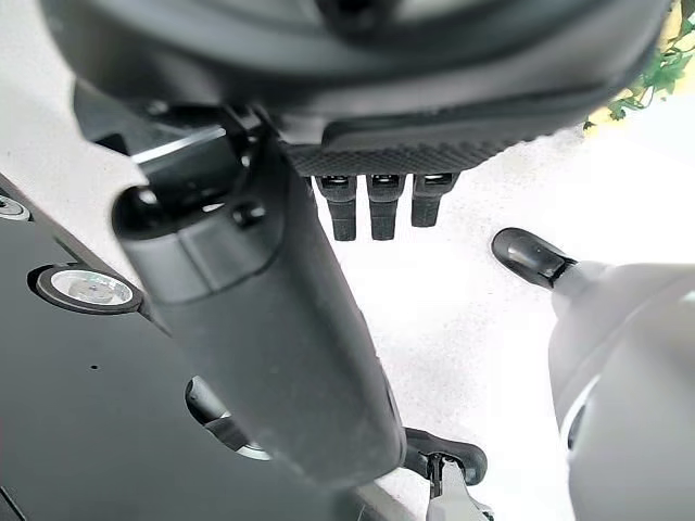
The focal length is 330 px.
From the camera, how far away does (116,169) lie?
776 mm

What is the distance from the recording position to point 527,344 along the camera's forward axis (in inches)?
20.89

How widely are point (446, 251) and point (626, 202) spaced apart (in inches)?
10.51

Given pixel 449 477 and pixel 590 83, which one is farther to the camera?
pixel 449 477

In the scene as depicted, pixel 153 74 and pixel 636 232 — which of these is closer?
pixel 153 74

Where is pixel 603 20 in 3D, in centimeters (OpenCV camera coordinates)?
(3.2, -3.1, 4.0)

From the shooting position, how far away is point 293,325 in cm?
5.8

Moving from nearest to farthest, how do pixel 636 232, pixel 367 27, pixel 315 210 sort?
pixel 367 27, pixel 315 210, pixel 636 232

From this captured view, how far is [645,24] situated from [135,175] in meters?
0.897

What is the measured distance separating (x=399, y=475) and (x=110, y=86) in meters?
0.680

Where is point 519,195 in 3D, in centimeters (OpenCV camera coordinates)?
(28.6, -11.7, 53.4)

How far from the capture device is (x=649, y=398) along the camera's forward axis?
0.155m

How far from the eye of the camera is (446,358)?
0.566 metres

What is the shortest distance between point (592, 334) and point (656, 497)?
0.139 m

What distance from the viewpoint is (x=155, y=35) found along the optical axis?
1.53 inches

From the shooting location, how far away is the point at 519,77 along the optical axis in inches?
1.79

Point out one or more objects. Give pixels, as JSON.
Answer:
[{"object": "floor", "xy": [456, 316]}]

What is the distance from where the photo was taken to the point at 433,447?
54.2 centimetres
